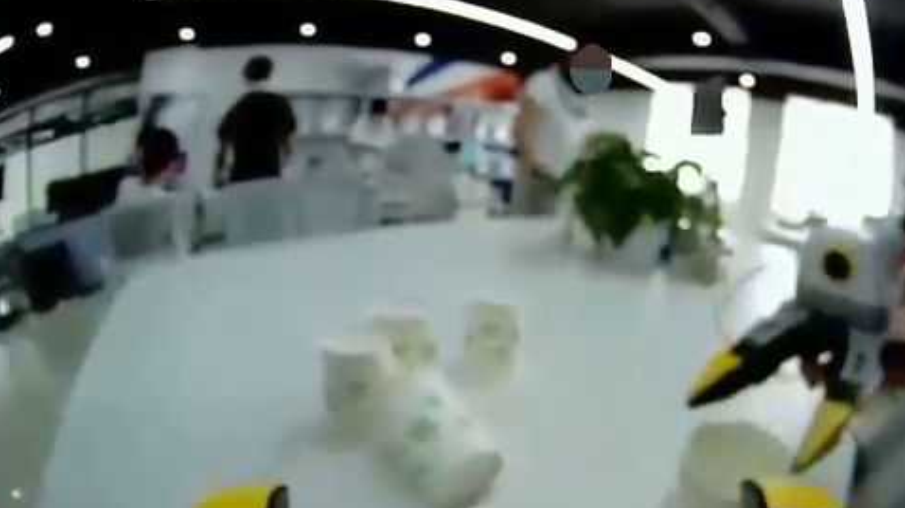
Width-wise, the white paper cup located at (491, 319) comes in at 6 cm.
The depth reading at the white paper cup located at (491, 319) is 39 cm.
